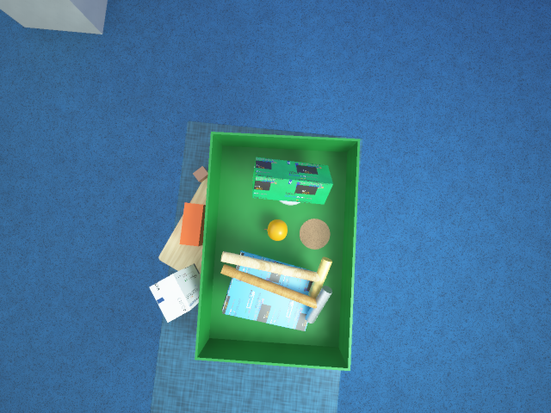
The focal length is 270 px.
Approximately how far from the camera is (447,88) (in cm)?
162.0

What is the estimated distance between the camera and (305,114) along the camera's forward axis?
1.63m

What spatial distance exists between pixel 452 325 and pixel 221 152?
1.60 metres

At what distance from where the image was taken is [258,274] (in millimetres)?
706

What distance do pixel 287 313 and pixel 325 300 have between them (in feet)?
0.37

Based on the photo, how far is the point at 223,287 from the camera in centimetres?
82.9

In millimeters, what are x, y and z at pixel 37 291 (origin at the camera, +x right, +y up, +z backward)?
(-1407, -501, -1614)

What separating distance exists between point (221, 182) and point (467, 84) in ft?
5.41

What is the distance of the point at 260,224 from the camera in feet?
2.75

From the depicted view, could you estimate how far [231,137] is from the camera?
75.6 centimetres

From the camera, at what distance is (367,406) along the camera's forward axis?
5.036ft

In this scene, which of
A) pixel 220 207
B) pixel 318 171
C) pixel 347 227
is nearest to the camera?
pixel 318 171

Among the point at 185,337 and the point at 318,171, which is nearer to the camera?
the point at 318,171

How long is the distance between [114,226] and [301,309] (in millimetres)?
1368

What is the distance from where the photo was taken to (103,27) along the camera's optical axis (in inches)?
66.62

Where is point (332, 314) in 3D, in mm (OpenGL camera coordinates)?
(171, -323, -817)

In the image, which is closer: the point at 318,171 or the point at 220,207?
the point at 318,171

